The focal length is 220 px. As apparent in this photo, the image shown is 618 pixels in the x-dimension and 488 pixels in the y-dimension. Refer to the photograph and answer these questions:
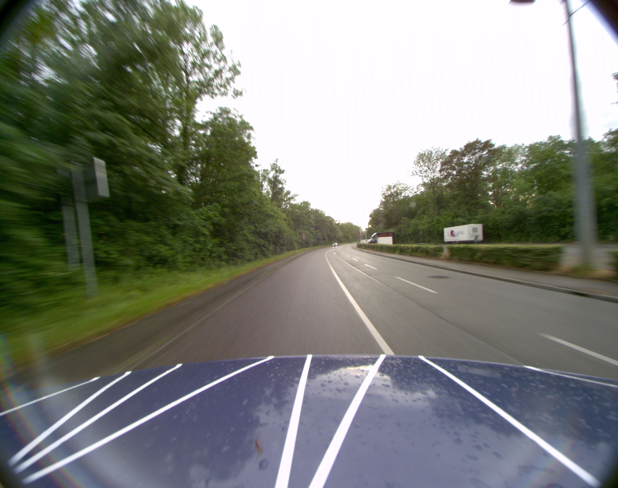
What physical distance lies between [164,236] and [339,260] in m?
14.1

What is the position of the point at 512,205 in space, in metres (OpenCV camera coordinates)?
(25.28, -5.11, 27.17)

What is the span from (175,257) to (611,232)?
32.9 m

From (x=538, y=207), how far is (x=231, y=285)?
33041mm

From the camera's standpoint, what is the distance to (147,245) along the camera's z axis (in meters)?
8.92

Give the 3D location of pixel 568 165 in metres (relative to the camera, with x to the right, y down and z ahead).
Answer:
(31.57, -9.85, 26.58)

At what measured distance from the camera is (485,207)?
3559 centimetres

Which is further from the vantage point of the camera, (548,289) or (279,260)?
(279,260)

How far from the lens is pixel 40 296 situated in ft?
16.7

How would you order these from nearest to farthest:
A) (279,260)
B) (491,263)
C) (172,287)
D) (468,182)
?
(172,287)
(491,263)
(279,260)
(468,182)

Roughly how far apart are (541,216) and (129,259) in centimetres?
3562

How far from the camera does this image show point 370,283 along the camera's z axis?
344 inches

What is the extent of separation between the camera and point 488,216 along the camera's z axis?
3161 cm

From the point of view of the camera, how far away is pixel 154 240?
9.40 meters

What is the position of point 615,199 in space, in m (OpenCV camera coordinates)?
(24.69, -3.78, 17.54)

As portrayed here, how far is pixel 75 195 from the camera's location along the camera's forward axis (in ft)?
18.4

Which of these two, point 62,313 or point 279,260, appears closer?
point 62,313

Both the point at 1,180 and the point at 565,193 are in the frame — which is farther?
the point at 565,193

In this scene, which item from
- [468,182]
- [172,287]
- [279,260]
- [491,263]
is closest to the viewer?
[172,287]

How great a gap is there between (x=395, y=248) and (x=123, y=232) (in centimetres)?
2168

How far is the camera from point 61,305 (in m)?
5.11

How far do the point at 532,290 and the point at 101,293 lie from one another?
12.9 m

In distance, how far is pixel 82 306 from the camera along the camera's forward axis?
18.3ft
